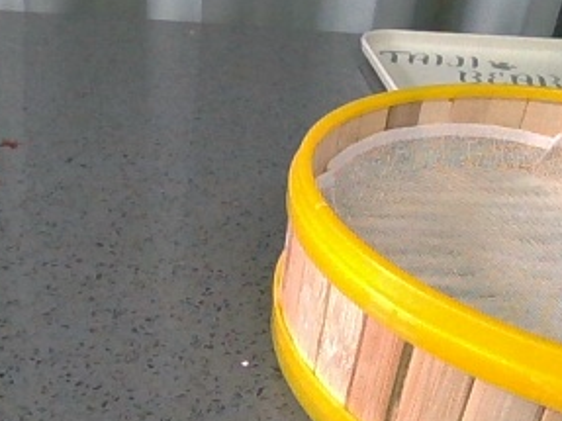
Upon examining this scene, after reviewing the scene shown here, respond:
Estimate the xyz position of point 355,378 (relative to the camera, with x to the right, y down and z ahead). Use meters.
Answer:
(0.022, 0.051, 0.237)

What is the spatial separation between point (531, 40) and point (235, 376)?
0.522m

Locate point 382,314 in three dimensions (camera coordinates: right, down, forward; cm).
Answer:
(2.8, 2.9, 22.1)

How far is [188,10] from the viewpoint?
0.703 m

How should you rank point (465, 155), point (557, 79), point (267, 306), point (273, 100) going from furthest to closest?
1. point (557, 79)
2. point (273, 100)
3. point (465, 155)
4. point (267, 306)

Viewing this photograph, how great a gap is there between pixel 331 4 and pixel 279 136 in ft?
0.924

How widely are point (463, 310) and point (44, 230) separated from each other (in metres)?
0.215

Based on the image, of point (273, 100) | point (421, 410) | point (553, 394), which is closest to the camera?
point (553, 394)

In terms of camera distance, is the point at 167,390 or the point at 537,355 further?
the point at 167,390

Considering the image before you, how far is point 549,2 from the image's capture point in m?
0.738

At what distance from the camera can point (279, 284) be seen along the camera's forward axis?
0.966ft

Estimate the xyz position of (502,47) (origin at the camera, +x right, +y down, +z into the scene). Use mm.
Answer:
(183, -135, 696)

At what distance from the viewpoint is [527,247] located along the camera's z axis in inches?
12.85

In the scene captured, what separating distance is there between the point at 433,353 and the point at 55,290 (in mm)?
167

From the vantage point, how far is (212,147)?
46.2cm

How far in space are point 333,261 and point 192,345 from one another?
7.9 centimetres

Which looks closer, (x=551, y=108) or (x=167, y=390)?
(x=167, y=390)

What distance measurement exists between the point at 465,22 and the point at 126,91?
0.351 metres

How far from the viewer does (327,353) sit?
248 mm

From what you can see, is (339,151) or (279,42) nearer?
(339,151)

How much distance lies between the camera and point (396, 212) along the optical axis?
0.338 metres

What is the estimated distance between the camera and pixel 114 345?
0.928 feet

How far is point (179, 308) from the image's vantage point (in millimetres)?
310
